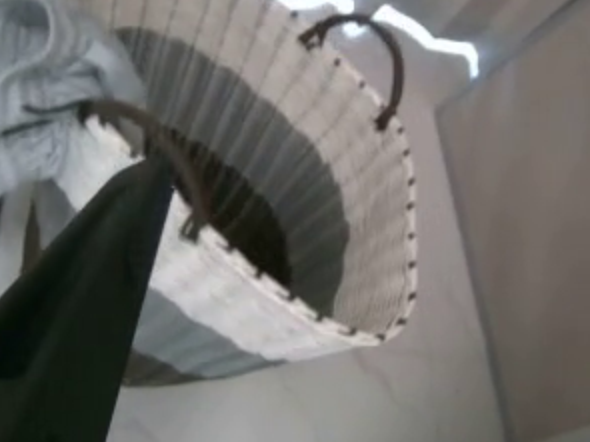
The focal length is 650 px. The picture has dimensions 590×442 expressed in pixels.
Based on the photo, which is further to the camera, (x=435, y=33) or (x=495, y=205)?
(x=435, y=33)

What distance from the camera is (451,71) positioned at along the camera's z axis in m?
1.604

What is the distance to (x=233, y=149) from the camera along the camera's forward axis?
3.181 feet

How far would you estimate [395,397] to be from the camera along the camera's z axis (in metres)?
1.137

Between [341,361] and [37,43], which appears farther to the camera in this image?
[341,361]

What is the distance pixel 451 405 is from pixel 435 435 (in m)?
0.069

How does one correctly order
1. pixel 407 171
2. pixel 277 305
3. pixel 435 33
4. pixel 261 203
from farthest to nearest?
pixel 435 33 → pixel 261 203 → pixel 407 171 → pixel 277 305

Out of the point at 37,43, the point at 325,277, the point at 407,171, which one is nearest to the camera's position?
the point at 37,43

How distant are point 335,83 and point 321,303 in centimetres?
27.6

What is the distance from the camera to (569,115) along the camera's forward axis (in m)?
1.225

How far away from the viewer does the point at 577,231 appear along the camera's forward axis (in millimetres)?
1152

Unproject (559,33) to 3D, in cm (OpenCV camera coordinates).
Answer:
(55.3, -39.6, 129.7)

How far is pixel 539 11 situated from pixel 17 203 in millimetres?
1270

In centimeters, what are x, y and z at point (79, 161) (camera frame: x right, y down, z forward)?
(-19.3, -5.5, 60.3)

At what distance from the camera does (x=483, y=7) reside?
5.215 feet

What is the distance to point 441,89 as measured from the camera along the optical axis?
1573 millimetres

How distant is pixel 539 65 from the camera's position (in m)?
1.323

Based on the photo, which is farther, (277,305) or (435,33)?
(435,33)

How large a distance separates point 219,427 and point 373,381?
28.8cm

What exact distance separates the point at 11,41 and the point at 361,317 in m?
0.434

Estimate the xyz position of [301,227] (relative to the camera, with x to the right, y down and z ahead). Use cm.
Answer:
(0.9, 0.8, 93.8)

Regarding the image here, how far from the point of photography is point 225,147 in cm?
97.5

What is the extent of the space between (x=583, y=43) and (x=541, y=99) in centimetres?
13.8
